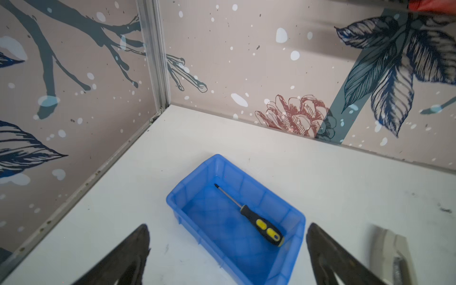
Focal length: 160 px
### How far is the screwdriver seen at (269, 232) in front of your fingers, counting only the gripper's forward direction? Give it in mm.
111 mm along the approach axis.

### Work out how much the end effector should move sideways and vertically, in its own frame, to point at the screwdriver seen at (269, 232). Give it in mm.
It's 72 mm to the right and 162 mm down in the gripper's frame.

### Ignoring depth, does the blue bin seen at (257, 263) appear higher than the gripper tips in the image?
No.

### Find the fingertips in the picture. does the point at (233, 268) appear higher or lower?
The point at (233, 268) is lower in the picture.

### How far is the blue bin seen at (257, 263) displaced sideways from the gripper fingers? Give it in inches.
Approximately 1.9 in to the right.

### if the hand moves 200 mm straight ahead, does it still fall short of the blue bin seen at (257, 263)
No

